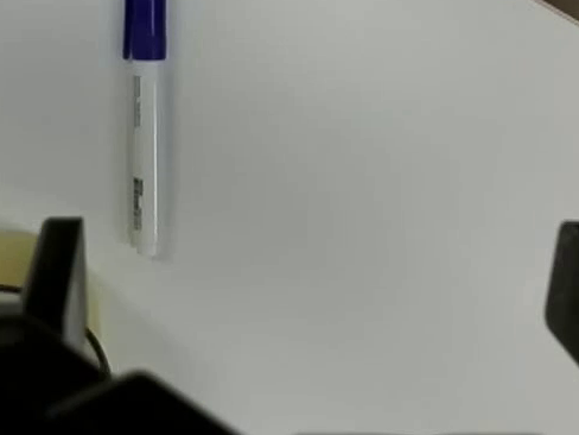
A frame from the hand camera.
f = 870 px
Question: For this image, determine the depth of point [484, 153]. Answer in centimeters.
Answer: Around 44.9cm.

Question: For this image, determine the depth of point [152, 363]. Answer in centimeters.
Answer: Around 44.3cm.

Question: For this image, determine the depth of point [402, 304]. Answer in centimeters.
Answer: Around 46.4cm.

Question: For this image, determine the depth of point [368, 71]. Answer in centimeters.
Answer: Around 42.3cm.

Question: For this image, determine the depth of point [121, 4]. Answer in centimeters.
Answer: Around 38.8cm.

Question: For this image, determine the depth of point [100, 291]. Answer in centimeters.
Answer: Around 42.6cm.

